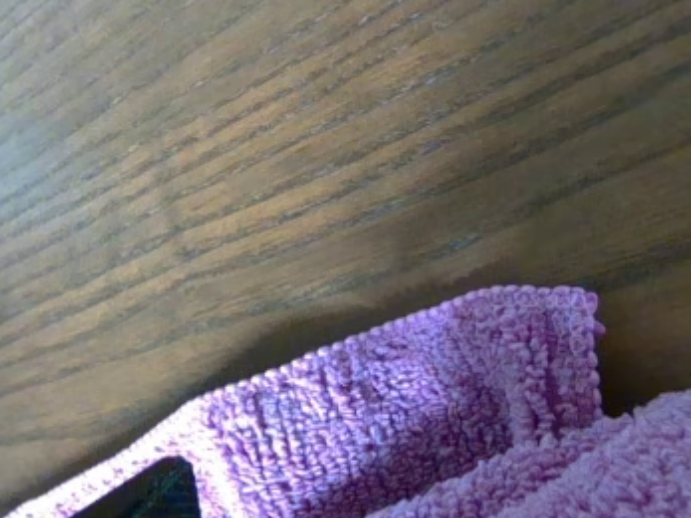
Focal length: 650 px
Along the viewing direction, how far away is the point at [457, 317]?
4.4 in
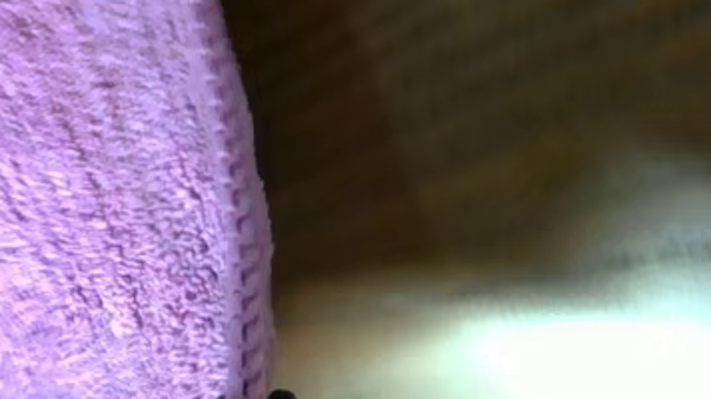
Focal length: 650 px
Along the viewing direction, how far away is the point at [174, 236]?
4.4 in
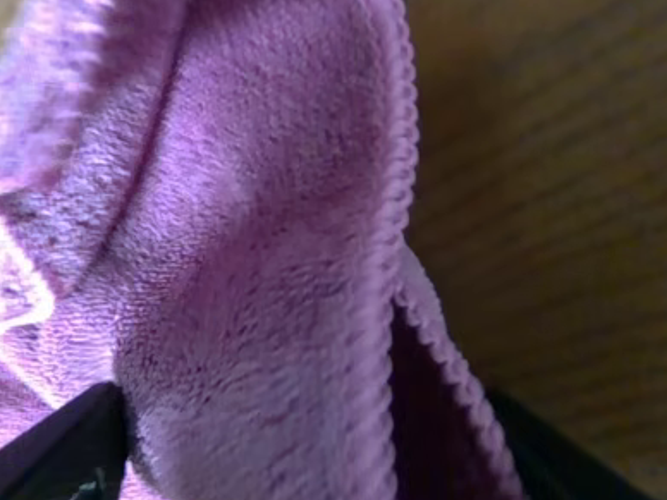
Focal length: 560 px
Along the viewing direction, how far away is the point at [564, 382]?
3.6 in
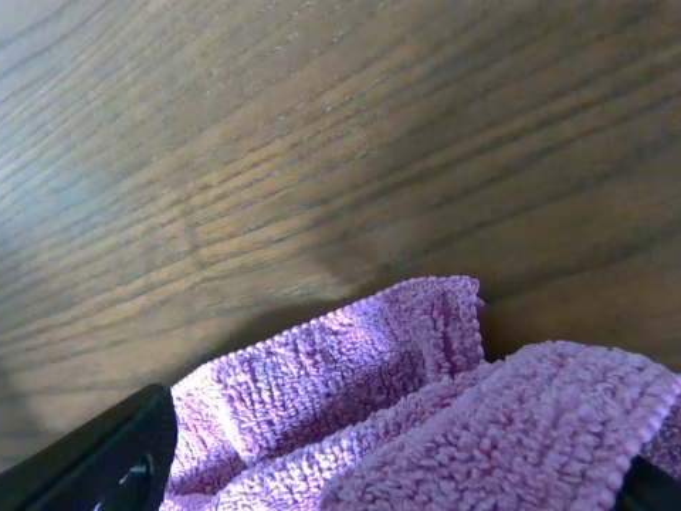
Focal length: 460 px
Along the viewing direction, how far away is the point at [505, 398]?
2.9 in
